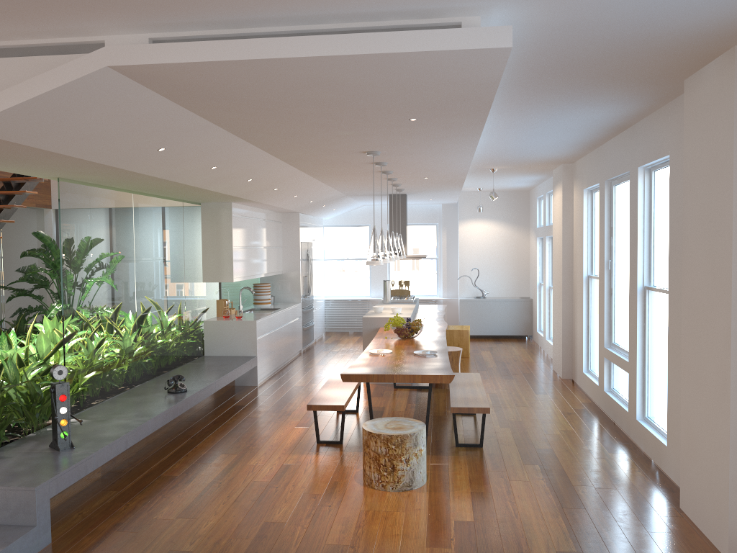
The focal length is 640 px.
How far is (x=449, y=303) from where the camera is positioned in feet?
41.2

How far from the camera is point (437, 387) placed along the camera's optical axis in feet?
25.0

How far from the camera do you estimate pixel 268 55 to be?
9.19 feet

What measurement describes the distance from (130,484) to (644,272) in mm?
4374

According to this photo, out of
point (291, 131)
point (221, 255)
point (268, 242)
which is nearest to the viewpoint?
point (291, 131)

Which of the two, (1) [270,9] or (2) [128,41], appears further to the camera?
(2) [128,41]

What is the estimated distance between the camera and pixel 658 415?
510 cm

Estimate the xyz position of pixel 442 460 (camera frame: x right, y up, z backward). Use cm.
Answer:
(59, -146, -505)

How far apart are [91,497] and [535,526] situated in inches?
116

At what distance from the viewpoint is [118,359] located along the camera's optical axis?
5856mm

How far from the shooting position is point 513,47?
3.27 metres

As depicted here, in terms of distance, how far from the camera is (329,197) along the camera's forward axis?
971 cm

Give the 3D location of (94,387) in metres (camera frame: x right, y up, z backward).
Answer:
(-2.34, -0.94, -5.45)

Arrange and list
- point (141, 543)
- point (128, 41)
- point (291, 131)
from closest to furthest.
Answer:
point (128, 41) → point (141, 543) → point (291, 131)

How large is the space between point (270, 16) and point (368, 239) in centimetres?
1012

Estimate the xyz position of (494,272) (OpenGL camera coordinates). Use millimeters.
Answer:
(2372, 74, -11986)

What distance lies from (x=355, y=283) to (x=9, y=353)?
26.8 ft

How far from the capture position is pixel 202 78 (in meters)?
3.12

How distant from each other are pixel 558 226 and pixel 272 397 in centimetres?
420

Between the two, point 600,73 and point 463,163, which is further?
point 463,163

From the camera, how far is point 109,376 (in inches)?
224

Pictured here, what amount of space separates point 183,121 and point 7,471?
238 cm

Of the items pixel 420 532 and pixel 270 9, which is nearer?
pixel 270 9
